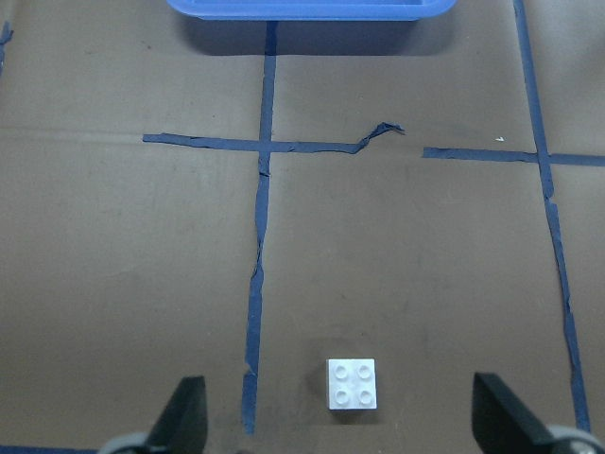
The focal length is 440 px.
More than 10 centimetres between the camera and point <450, 189>? True or false?
=> True.
What's the camera depth reading for point <507, 376>, in cm? Round it. Write numbers in words.
=> Thirty-two centimetres.
What's the distance from my viewpoint to point <463, 334>, in cm? Round it. Write numbers in words.
=> Thirty-three centimetres.
From the camera, how far is point <399, 285>, in cm? Round it. Write numbers in words.
=> Thirty-four centimetres.
I need to know if point <326, 74> is closer than 60 centimetres to the camera. True or false?
=> True.
Range to point <472, 237>, in cm? Round it. Write numbers in words.
=> Thirty-five centimetres.
In the actual world, point <450, 189> is how far from point <326, 74>, in cm? Round it. Write numbers in words.
=> Fifteen centimetres.
